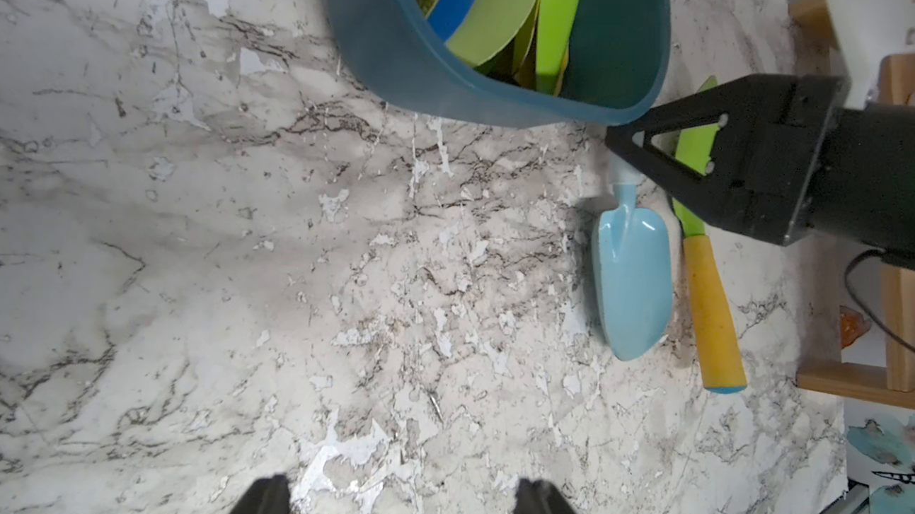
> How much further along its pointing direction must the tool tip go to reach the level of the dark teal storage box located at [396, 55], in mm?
Around 113 mm forward.
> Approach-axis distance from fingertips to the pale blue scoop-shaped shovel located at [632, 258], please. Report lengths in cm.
Looks like 19.9 cm.
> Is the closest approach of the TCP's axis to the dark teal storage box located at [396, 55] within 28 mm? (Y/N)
N
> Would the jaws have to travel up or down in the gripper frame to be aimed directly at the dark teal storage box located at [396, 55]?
Move the gripper up.
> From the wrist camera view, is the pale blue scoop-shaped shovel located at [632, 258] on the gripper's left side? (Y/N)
N
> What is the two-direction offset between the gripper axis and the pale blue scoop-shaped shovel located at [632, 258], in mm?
Shift 146 mm right and 61 mm down.
